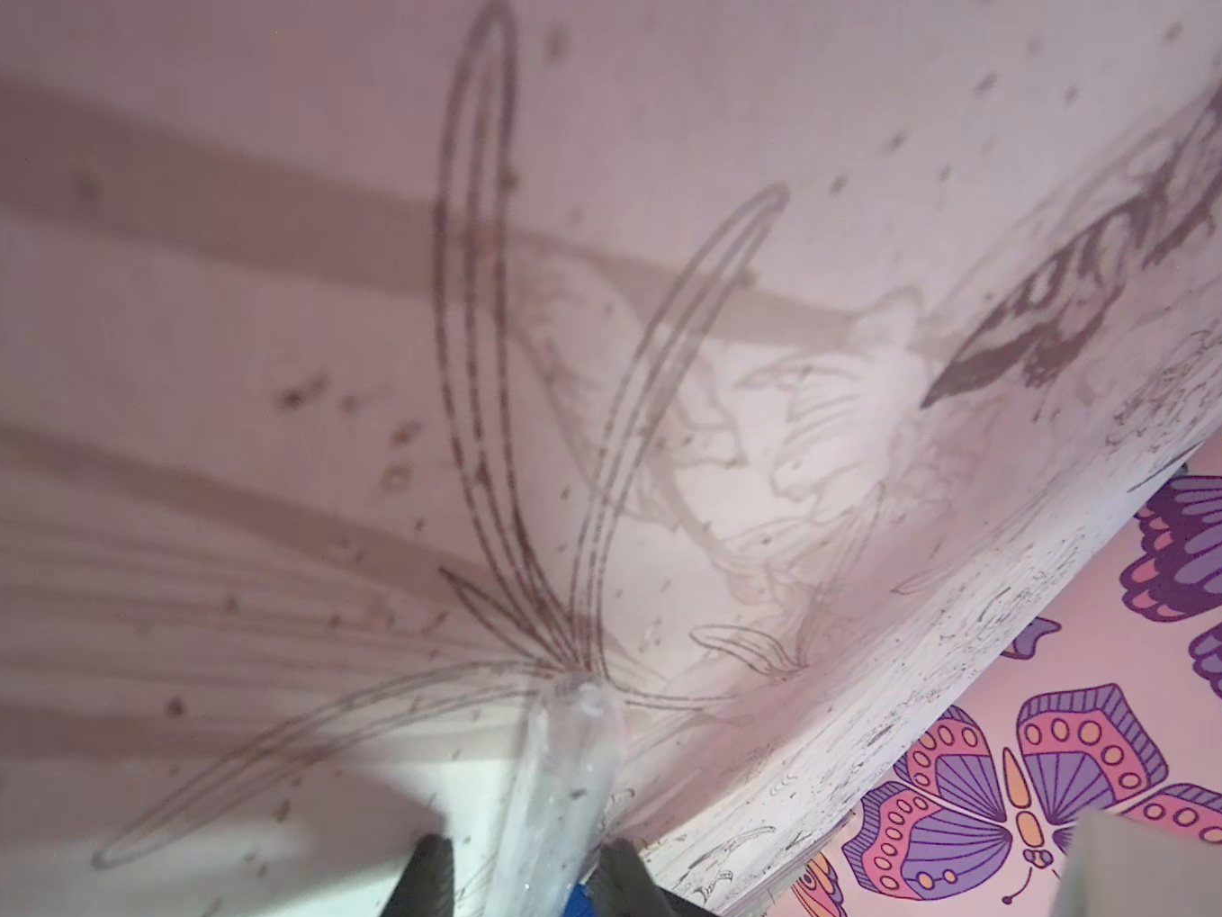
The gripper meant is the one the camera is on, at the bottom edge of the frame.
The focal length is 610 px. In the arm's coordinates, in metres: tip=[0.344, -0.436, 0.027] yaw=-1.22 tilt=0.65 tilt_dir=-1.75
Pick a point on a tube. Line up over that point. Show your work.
Tube: pixel (534, 843)
Spot straight below the gripper: (499, 819)
Gap right in the image: about 0.005 m
Gap up in the image: about -0.012 m
Image right, in the arm's axes = (cos(yaw), sin(yaw)) = (cos(-1.22), sin(-1.22)) = (0.344, -0.939)
Image up, in the arm's axes = (-sin(yaw), cos(yaw)) = (0.939, 0.344)
Move = gap right * image right + gap up * image up = 0.005 * (0.344, -0.939) + (-0.012) * (0.939, 0.344) = (-0.010, -0.009) m
Target = tip + move = (0.344, -0.436) + (-0.010, -0.009) = (0.334, -0.445) m
Distance to move = sqrt((-0.010)^2 + (-0.009)^2) = 0.013 m
Lined up before moving (within 0.02 m)? 0.013 < 0.02, so yes
